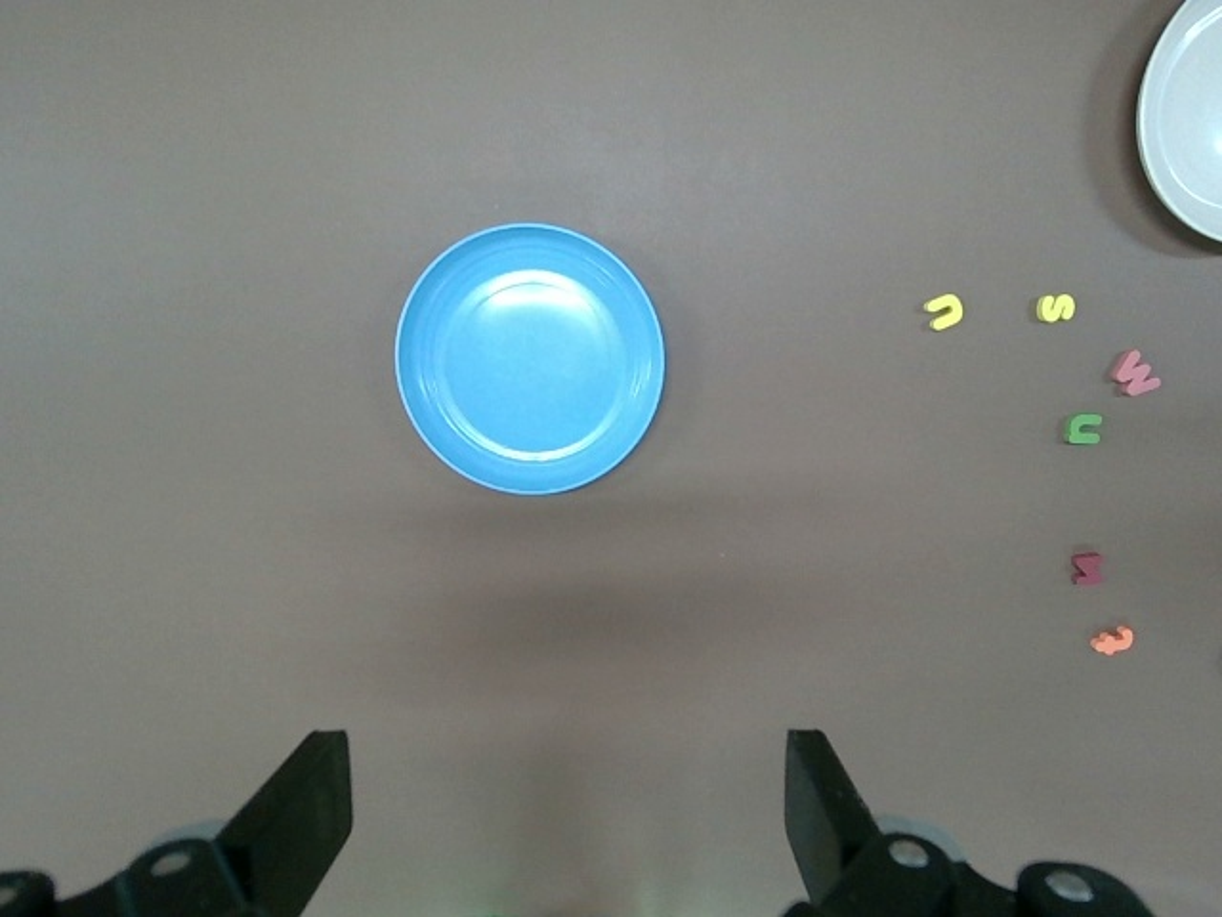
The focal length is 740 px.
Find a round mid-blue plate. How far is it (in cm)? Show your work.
Location: (527, 344)
Endpoints: (529, 224), (529, 493)
Size in the image = 493 - 224 = 269 px
Actual size ≈ 19.8 cm
Depth = focal length * actual size / size in the image = 740 * 19.8 / 269 = 54.5 cm
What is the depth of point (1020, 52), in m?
0.52
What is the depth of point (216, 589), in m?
0.60
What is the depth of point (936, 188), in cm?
54.2
